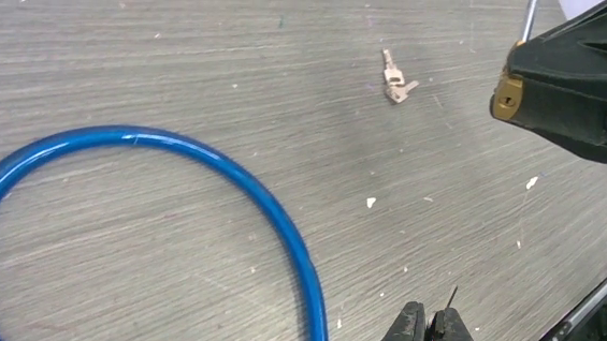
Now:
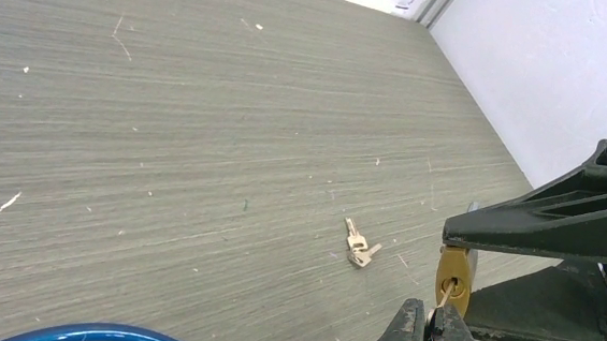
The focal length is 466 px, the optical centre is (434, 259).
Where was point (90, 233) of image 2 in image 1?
[127, 32]
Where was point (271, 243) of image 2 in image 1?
[308, 67]
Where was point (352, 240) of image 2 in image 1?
[389, 74]
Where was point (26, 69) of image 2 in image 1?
out of view
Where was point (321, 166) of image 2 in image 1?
out of view
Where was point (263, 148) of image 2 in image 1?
out of view
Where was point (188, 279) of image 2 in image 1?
[228, 94]
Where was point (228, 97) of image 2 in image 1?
out of view
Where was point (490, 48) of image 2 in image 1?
out of view
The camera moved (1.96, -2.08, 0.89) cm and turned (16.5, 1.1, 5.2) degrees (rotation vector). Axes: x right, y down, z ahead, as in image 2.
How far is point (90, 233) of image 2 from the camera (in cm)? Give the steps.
In image 1: (127, 32)
Lens distortion: small
Corrected for the turn = (127, 32) rotated by (-16.5, -1.1, -5.2) degrees = (128, 205)
Parallax in x = 128 - 90 = 38 px
Pixels from centre = 128 - 434 = -306 px
Depth = (focal length · move right - pixels from centre · move ahead) / parallax = (466 · 1.96 - (-306) · 0.89) / 38 = (913.36 - (-272.34)) / 38 = 1185.7 / 38 = 31.2 cm
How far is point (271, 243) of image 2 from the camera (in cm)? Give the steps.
In image 1: (308, 67)
Lens distortion: small
Corrected for the turn = (308, 67) rotated by (-16.5, -1.1, -5.2) degrees = (297, 222)
Parallax in x = 297 - 271 = 26 px
Pixels from centre = 297 - 434 = -137 px
Depth = (focal length · move right - pixels from centre · move ahead) / parallax = (466 · 1.96 - (-137) · 0.89) / 26 = (913.36 - (-121.93)) / 26 = 1035.29 / 26 = 39.8 cm
